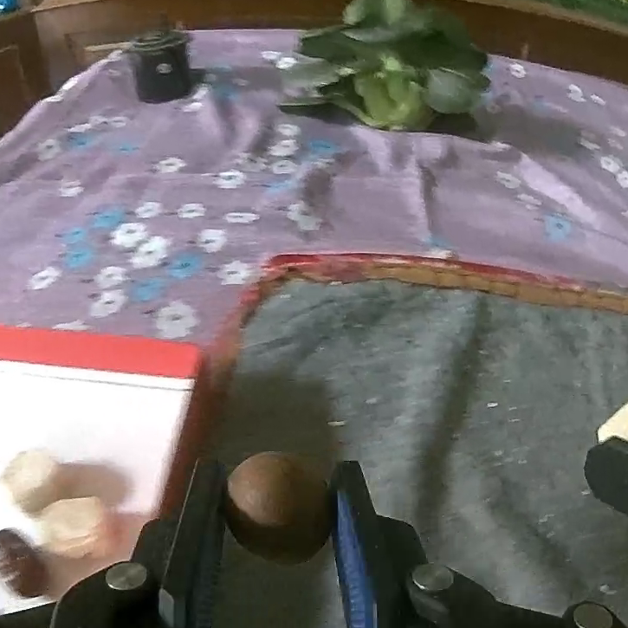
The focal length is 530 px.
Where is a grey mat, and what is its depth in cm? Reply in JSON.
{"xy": [499, 411], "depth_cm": 22.9}
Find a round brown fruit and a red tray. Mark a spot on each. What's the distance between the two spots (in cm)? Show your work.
Round brown fruit: at (280, 508), depth ≈ 10.2 cm
Red tray: at (22, 341), depth ≈ 23.7 cm
Offset in the image plane ≈ 12.7 cm
Depth offset = 23.7 - 10.2 = 13.5 cm
Straight-line distance = √(offset in the image plane² + depth offset²) = √(12.7² + 13.5²) = 18.5 cm
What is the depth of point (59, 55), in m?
1.23
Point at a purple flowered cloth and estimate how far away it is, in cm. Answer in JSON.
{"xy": [196, 194], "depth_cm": 35.8}
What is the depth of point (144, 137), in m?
0.43
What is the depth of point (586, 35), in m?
1.00
